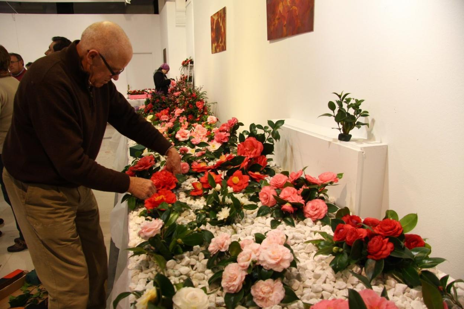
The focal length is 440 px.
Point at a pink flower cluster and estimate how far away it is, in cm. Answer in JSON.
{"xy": [251, 254], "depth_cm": 156.1}
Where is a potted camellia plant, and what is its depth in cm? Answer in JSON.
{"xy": [346, 114], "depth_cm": 211.6}
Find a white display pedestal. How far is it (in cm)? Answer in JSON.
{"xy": [337, 161], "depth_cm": 215.6}
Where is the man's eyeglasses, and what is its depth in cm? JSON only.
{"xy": [109, 67], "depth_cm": 181.8}
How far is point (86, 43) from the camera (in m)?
1.797
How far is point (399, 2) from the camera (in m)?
1.906
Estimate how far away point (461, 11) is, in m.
1.650
